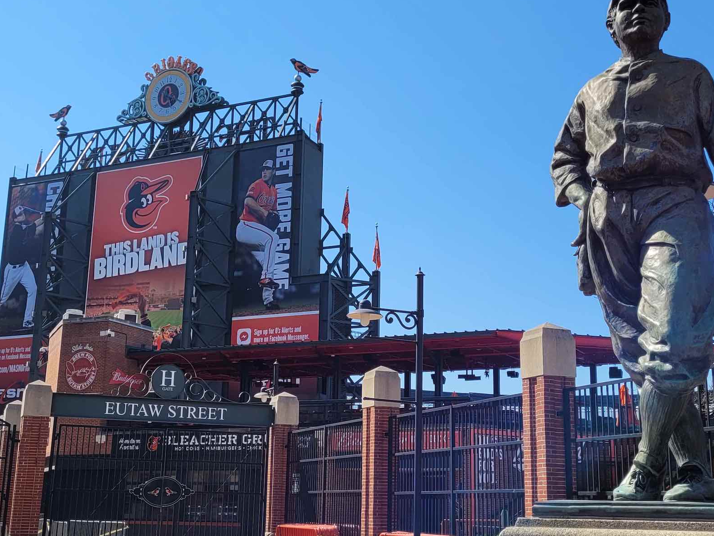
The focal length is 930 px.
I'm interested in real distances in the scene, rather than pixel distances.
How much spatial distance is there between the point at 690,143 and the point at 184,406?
60.8ft

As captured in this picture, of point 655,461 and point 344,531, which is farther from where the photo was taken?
point 344,531

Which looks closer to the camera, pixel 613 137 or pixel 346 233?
pixel 613 137

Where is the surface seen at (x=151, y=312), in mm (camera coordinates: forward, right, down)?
(45089, -10002, 2171)

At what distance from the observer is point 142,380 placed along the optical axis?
130 feet

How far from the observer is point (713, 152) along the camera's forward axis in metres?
4.43

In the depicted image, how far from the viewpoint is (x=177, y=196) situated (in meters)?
45.8

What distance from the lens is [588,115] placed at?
4673 millimetres

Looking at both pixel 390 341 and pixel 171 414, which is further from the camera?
pixel 390 341

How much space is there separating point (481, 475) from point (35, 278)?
39.1 m

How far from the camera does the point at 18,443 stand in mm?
20288

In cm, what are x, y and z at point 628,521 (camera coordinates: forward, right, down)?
(361, 105, 98)

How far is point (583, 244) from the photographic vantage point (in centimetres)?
473

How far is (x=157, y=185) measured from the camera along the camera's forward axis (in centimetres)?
4661

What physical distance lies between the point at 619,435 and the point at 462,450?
374cm

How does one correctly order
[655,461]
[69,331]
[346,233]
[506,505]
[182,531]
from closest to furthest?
1. [655,461]
2. [506,505]
3. [182,531]
4. [69,331]
5. [346,233]

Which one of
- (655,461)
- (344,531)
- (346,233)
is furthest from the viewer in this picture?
(346,233)

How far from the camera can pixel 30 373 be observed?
4487cm

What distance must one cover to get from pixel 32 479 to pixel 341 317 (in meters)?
21.9

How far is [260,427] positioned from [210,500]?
3.09 m

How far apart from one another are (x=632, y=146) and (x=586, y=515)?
5.68 ft

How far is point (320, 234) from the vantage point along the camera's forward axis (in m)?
43.8

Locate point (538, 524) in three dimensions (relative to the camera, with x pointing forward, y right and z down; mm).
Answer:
(3759, 733, 1034)
